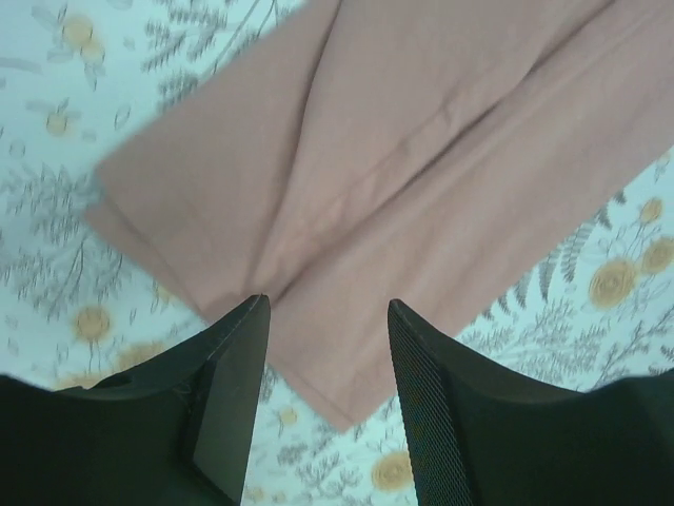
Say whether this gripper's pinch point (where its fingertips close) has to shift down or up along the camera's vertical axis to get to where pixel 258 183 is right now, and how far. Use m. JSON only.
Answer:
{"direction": "up", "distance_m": 0.057}

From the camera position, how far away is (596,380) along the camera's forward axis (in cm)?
33.3

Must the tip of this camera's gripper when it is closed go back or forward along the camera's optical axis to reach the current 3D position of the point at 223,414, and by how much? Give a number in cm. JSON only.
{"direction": "back", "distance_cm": 5.8}

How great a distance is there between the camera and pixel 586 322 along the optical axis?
0.31 metres

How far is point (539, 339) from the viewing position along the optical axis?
12.02 inches

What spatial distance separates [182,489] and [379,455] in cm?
26.7

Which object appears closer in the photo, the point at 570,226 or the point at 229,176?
the point at 229,176

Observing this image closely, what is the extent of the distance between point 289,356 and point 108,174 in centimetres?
14.7

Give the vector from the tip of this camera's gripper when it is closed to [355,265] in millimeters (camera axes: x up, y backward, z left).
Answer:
(13, -103, -18)

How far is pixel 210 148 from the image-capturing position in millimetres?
213

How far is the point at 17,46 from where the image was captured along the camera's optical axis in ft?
0.60

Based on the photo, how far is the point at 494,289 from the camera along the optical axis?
281 mm

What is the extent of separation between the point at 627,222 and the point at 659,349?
5.08 inches

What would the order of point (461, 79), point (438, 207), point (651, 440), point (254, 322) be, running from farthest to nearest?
point (438, 207), point (461, 79), point (254, 322), point (651, 440)

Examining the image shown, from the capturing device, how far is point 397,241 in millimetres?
254

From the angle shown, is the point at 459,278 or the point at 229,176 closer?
the point at 229,176

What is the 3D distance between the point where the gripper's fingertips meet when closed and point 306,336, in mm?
117

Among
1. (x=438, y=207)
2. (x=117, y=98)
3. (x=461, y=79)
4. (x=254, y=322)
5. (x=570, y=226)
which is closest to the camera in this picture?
(x=254, y=322)

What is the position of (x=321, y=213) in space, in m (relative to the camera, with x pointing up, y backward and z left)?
(0.025, -0.237, 0.004)

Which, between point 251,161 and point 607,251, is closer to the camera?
point 251,161

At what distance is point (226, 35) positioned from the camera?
19.8 cm

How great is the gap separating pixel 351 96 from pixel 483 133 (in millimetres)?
84

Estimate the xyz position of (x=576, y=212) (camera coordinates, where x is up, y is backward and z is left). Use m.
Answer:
(0.030, -0.275, -0.167)

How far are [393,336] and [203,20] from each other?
0.558 ft

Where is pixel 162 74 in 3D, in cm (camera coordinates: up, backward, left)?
(8.8, -19.7, 8.0)

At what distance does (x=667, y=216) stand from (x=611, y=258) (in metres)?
0.05

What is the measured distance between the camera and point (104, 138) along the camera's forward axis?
7.91 inches
